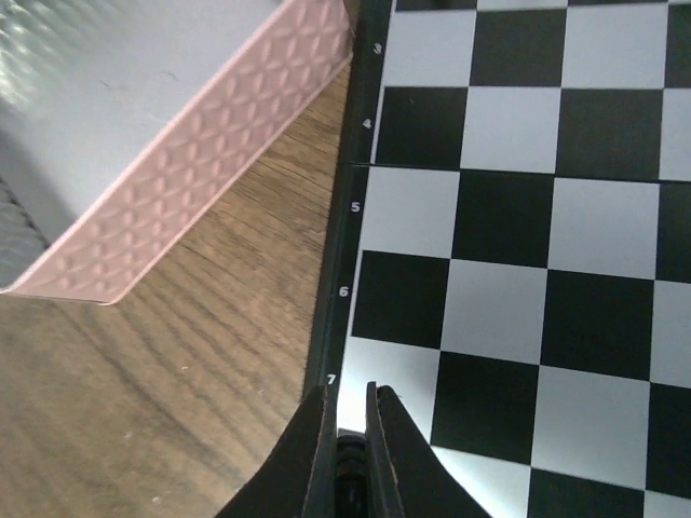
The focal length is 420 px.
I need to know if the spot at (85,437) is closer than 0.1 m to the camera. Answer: No
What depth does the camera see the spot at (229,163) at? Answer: Around 0.175 m
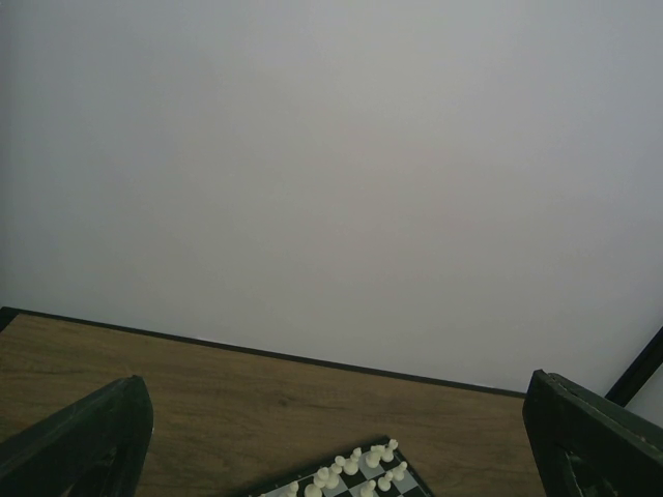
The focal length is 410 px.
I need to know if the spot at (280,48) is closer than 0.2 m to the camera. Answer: No
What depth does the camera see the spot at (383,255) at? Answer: Around 0.643 m
